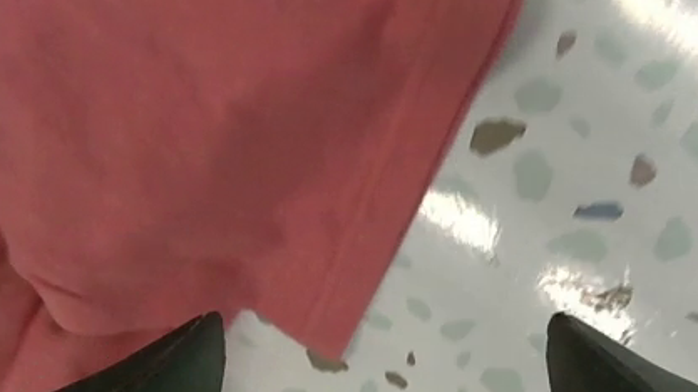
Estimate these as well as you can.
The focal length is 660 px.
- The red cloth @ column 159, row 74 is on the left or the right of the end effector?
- left
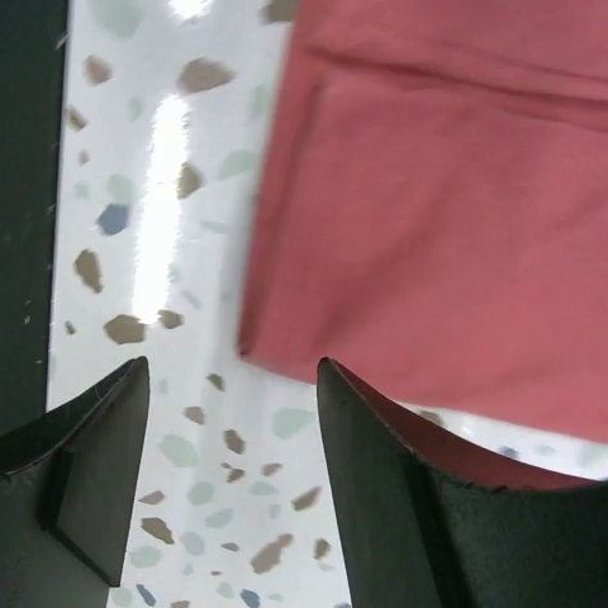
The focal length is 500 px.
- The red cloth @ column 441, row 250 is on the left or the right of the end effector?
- right
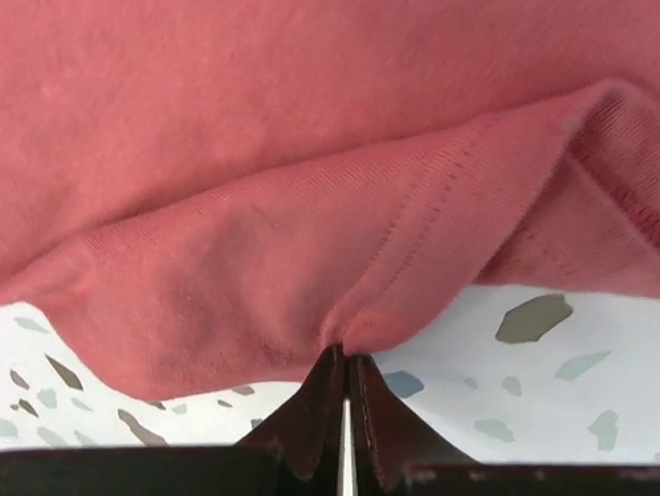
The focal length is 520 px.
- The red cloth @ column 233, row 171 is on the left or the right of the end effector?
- left
